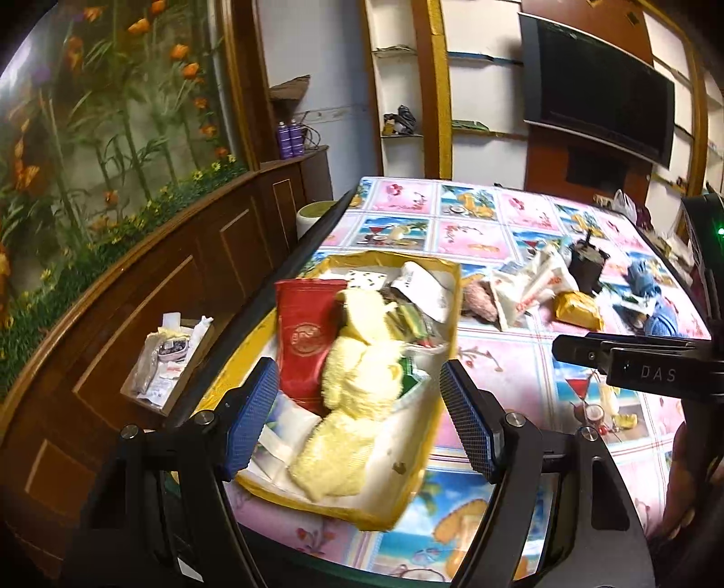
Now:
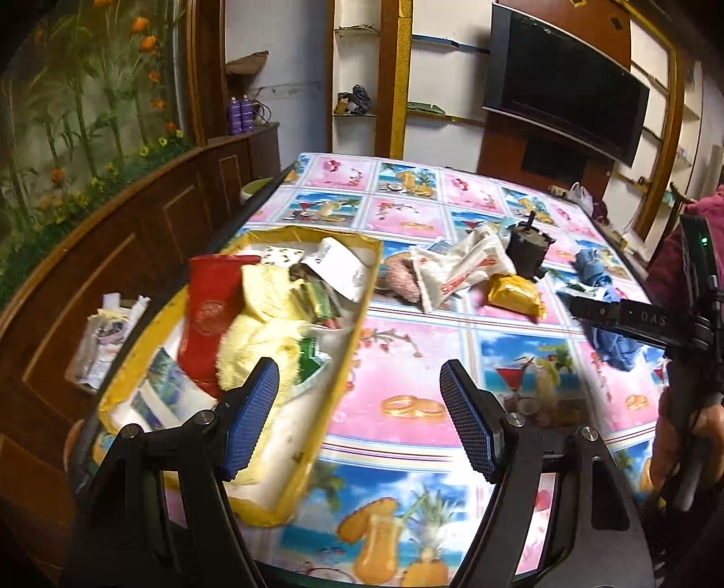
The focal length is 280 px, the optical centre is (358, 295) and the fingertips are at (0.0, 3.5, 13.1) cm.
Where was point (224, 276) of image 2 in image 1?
[315, 300]
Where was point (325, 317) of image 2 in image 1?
[421, 337]
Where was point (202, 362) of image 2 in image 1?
[301, 382]
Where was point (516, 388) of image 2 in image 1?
[583, 396]
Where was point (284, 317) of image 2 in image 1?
[386, 338]
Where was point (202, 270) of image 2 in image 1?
[291, 293]
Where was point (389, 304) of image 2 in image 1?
[469, 323]
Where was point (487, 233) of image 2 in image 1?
[552, 253]
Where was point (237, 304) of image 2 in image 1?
[333, 326]
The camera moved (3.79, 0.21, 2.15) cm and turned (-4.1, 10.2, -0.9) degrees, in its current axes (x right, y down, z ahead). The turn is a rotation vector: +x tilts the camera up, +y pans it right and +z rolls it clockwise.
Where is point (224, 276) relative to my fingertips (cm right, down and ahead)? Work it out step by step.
In image 1: (315, 300)
Lens distortion: too large to triangulate
Depth by eye ≈ 25.5 cm
Right of the camera ≈ -13.4 cm
Down from the camera ≈ -1.9 cm
Offset = (right, down, depth) - fingertips = (-13.4, -1.9, 25.5) - (0.0, 3.5, 13.1) = (-13.4, -5.4, 12.4) cm
Would the fingertips close on that exact spot? no
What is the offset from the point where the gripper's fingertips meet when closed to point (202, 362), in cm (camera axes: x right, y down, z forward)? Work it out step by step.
In image 1: (301, 382)
Lens distortion: too large to triangulate
Depth by eye ≈ 20.1 cm
Right of the camera ≈ -13.0 cm
Down from the camera ≈ 5.6 cm
Offset = (right, down, depth) - fingertips = (-13.0, 5.6, 20.1) - (0.0, 3.5, 13.1) = (-13.0, 2.1, 7.0) cm
Would the fingertips close on that exact spot? no
